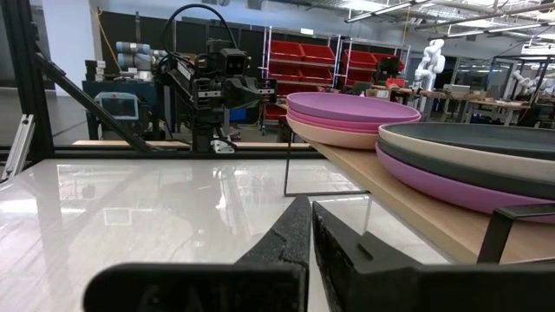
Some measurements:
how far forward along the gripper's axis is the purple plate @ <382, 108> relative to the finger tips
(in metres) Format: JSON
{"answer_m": 0.341}

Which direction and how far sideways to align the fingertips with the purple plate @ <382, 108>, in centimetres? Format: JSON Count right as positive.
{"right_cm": 15.2}

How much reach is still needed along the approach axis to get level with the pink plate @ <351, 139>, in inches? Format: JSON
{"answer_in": 8.7}

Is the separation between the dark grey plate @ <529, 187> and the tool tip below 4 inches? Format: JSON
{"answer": false}

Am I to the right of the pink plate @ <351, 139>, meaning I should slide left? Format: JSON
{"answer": false}

